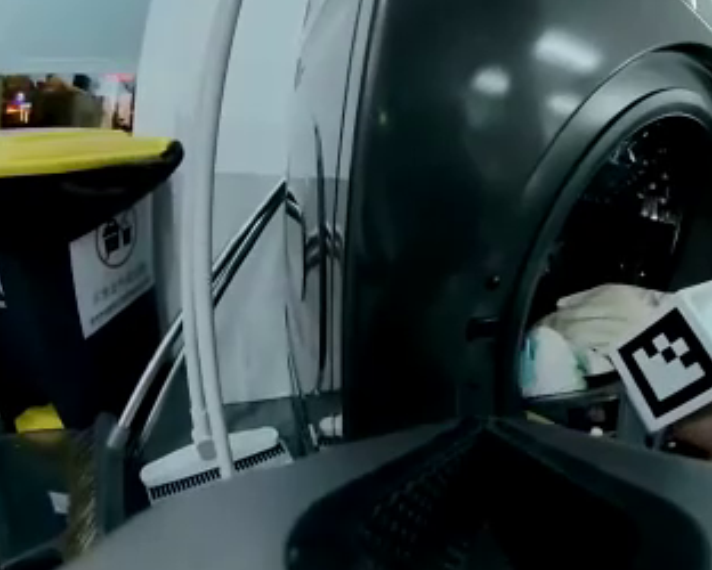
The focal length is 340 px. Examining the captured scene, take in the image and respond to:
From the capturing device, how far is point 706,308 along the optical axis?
0.411 feet

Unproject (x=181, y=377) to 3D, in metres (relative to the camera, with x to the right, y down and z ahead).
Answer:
(-0.293, 0.152, 0.584)

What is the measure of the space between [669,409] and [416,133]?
0.198 m

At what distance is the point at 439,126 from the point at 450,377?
0.135 meters

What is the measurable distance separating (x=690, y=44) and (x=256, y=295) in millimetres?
732

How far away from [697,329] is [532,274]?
3.95 inches

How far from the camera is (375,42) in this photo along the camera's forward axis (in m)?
0.114

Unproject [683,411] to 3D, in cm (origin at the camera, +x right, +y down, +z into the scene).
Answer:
(16.7, 7.6, 12.6)

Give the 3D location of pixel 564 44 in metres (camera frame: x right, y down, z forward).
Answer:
(0.092, -0.117, 0.120)

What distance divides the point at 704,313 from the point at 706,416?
2.77 inches

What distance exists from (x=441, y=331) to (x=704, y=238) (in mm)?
436

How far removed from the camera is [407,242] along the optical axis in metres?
0.150

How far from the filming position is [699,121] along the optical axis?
18.0cm

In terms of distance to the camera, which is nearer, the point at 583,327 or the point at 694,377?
the point at 694,377

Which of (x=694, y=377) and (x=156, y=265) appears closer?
(x=694, y=377)

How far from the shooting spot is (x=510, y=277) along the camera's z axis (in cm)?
17.7

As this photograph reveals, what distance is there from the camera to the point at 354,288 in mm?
155

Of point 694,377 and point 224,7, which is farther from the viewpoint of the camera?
point 224,7

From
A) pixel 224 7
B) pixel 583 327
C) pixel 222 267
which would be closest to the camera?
pixel 224 7

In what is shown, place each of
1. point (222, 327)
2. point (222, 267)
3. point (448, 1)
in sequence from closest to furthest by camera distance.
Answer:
point (448, 1)
point (222, 267)
point (222, 327)

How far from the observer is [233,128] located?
0.679 metres

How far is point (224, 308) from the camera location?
2.304 ft

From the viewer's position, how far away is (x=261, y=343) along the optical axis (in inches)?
29.53
